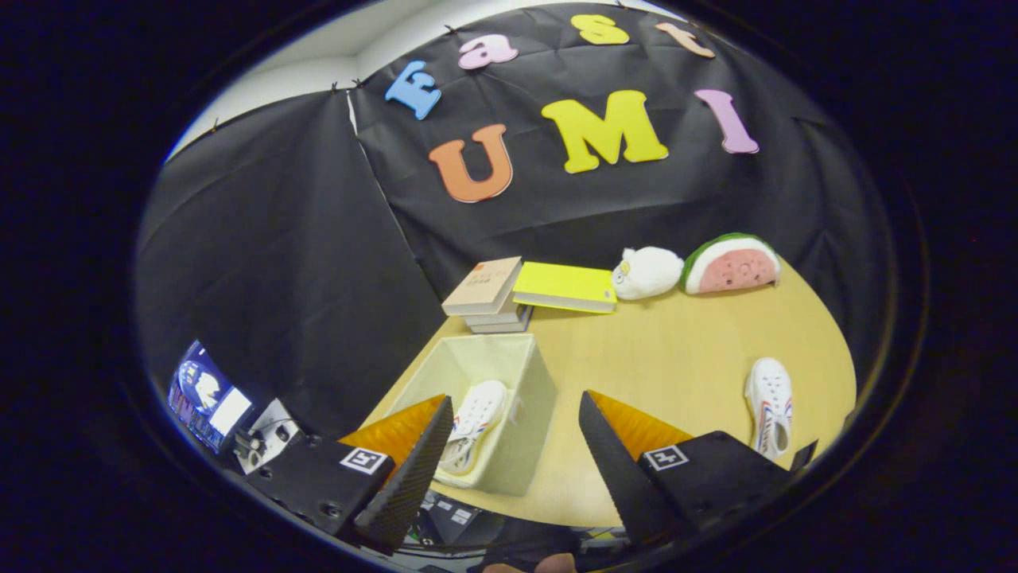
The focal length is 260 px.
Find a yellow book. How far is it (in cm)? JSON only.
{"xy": [566, 289], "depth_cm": 65.5}
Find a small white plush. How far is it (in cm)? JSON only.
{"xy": [648, 272], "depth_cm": 57.4}
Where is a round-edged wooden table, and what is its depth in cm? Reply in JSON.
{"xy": [676, 350], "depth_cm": 43.1}
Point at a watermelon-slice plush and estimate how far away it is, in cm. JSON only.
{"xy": [732, 264], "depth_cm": 44.5}
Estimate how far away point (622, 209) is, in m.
0.76
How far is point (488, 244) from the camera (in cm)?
99.2
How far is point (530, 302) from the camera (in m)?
0.66
